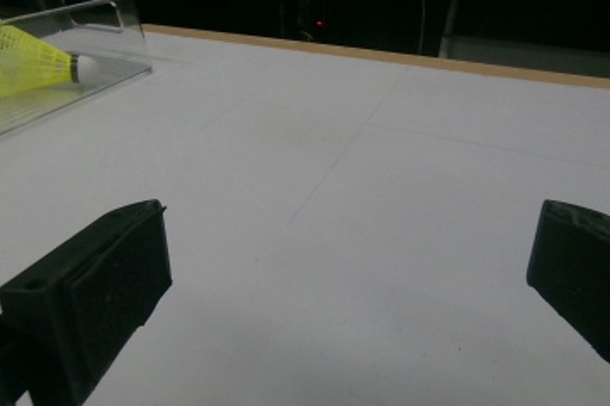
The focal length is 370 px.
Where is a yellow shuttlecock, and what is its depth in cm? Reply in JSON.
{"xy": [21, 63], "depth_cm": 29.2}
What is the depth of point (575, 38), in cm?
123.4
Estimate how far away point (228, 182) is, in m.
0.242
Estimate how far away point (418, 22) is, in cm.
144.9
